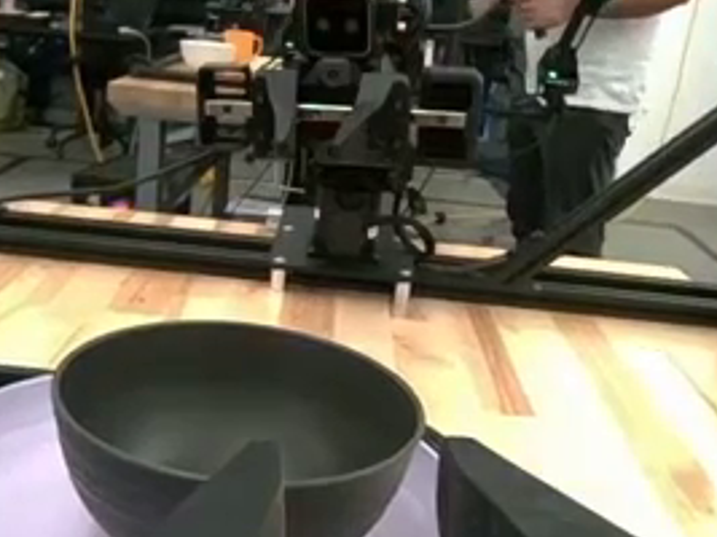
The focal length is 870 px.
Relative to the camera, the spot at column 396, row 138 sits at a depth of 585 mm.
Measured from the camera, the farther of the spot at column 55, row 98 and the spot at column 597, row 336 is the spot at column 55, row 98.
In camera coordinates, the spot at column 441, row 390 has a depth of 594 mm.
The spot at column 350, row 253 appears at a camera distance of 762 mm.
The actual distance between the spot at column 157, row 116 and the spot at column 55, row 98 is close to 2766 mm.
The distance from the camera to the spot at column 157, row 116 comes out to 2096 mm.
